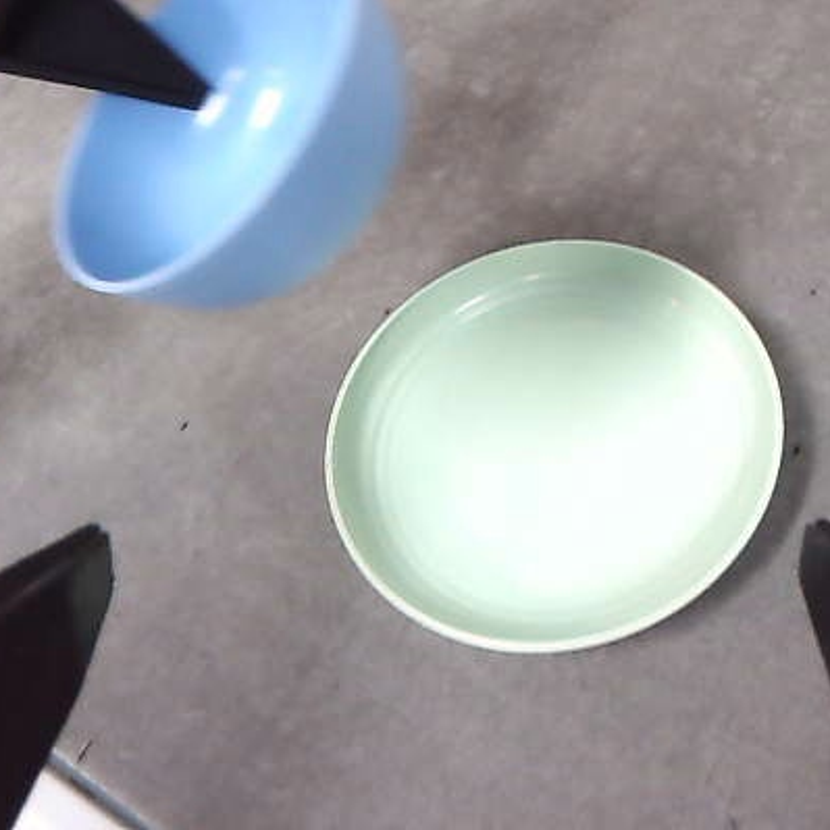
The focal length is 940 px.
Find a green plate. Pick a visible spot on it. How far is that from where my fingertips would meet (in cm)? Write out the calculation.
Where the fingertips would meet: at (463, 553), depth ≈ 12.3 cm
Green plate: at (556, 429), depth ≈ 42.5 cm
Forward = object depth − fingertip depth = 42.5 − 12.3 = 30.2 cm
Right of the fingertips ≈ 4.5 cm
Down from the fingertips ≈ 1.7 cm
Straight-line distance = √(forward² + right² + down²) = √(30.2² + 4.5² + 1.7²) = 30.6 cm
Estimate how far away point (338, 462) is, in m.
0.42
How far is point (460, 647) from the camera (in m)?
0.39
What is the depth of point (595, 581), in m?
0.38
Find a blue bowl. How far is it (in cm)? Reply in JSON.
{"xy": [144, 196], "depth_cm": 38.8}
